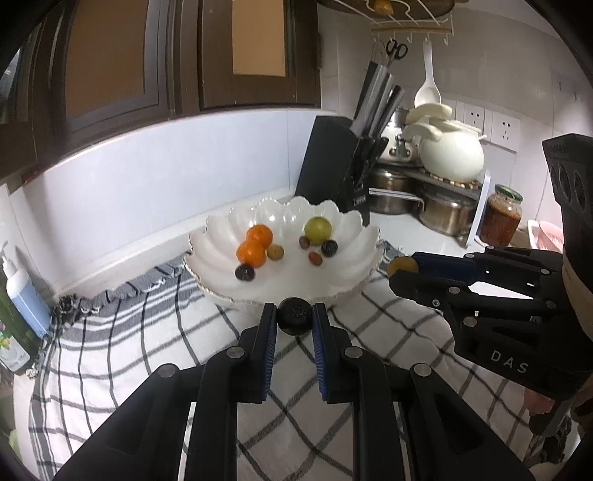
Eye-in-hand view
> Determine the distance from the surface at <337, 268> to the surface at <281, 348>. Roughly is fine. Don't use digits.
One hundred fifty-eight millimetres.
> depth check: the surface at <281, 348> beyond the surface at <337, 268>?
No.
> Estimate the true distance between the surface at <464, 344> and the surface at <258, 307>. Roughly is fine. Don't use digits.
One hundred seventy-nine millimetres.
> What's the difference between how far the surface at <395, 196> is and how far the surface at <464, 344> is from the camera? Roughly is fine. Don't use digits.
Three hundred ninety-eight millimetres.
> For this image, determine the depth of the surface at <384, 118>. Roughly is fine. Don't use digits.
Three hundred thirty-four millimetres.
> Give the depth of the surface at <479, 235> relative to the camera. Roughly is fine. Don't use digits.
Four hundred thirty-two millimetres.
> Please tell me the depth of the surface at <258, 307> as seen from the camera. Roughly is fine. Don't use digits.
Two hundred thirteen millimetres.
